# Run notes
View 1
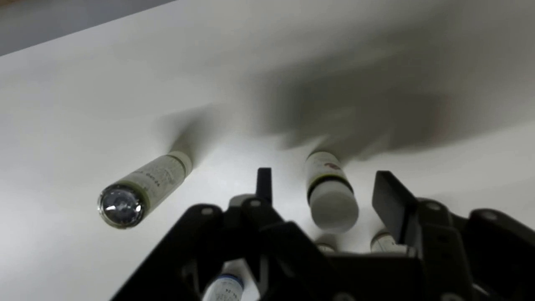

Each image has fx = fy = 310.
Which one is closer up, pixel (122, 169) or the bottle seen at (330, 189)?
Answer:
bottle seen at (330, 189)
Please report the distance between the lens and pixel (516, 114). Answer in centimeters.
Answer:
19.6
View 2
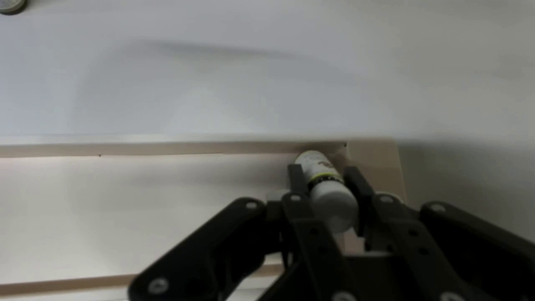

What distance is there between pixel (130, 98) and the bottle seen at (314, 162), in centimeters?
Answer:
14.0
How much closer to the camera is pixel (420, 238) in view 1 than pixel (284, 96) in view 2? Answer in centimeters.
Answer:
14.5
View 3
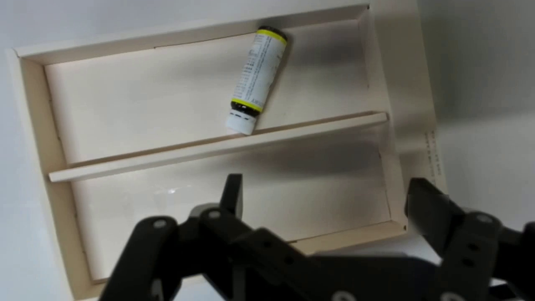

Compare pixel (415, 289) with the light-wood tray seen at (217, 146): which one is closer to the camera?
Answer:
pixel (415, 289)
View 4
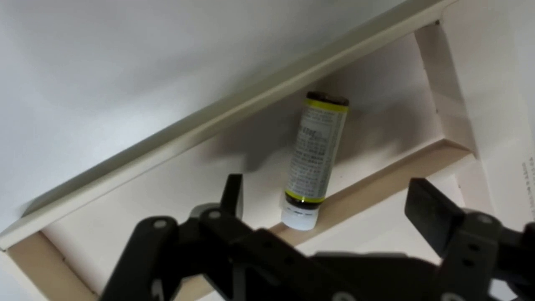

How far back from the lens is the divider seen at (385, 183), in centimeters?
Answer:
19.4
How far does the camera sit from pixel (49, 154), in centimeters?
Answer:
16.9
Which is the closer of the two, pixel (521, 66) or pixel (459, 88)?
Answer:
pixel (459, 88)
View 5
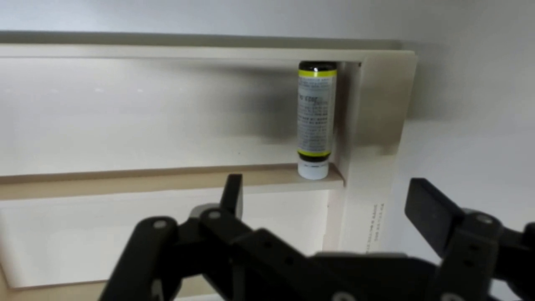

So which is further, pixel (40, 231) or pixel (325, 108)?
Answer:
pixel (40, 231)
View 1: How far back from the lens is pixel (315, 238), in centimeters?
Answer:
22.8
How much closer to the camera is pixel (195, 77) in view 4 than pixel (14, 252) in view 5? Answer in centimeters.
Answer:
5.2
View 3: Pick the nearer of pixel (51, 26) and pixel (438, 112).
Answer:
pixel (51, 26)
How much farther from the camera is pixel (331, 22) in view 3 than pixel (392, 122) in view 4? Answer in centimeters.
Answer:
5.2
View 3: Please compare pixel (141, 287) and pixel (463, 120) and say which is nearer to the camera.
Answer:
pixel (141, 287)
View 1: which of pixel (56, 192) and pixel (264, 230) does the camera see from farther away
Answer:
pixel (56, 192)
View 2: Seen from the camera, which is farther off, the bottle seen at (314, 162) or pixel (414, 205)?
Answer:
pixel (414, 205)
